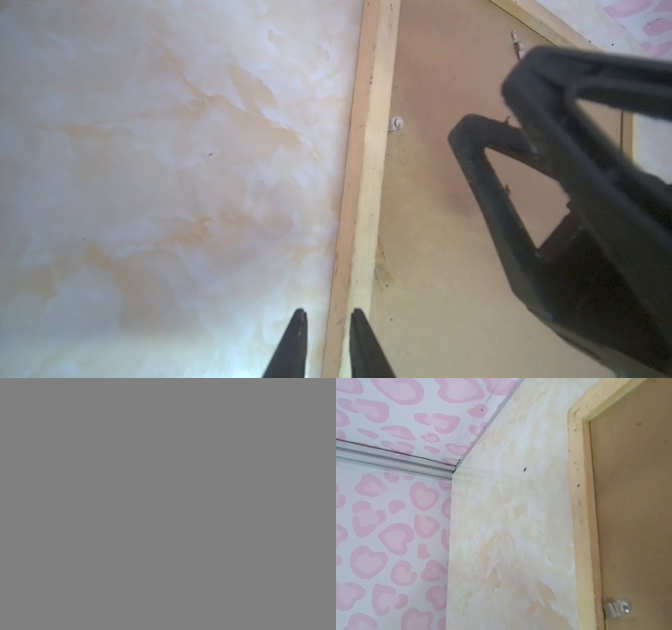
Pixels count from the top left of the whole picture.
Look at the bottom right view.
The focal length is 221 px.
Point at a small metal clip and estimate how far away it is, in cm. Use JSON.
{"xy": [618, 608], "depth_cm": 12.5}
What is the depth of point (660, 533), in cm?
10.9
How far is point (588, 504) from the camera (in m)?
0.141
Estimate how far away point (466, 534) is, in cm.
41.2
